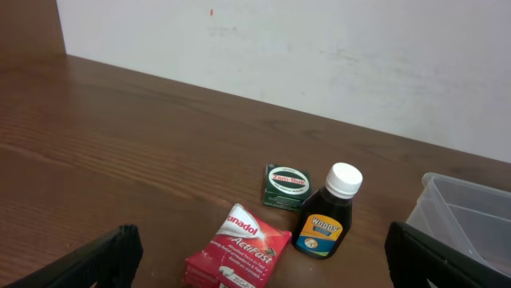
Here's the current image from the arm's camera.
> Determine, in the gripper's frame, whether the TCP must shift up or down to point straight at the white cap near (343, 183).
down
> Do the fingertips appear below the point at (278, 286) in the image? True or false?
false
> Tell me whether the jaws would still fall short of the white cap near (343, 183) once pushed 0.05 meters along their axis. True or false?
true
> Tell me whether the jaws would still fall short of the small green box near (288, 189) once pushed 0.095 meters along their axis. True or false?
true
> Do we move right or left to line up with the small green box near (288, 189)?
right
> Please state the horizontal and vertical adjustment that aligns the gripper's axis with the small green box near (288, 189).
1.6 inches right and 5.0 inches down
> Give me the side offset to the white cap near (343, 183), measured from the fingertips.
3.0 inches right
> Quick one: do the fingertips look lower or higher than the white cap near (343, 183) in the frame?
lower
